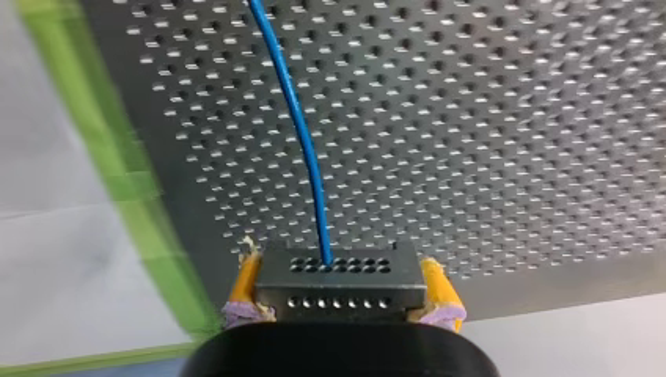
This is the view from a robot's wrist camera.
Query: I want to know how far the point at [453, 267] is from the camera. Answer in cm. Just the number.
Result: 44.3
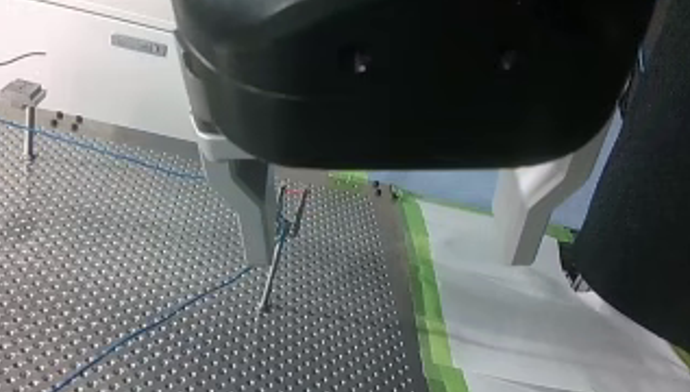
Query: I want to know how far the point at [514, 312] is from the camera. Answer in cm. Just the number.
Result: 94.3
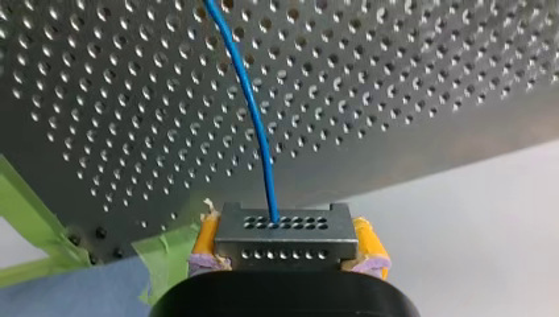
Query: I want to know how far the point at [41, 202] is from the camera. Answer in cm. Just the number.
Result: 35.8
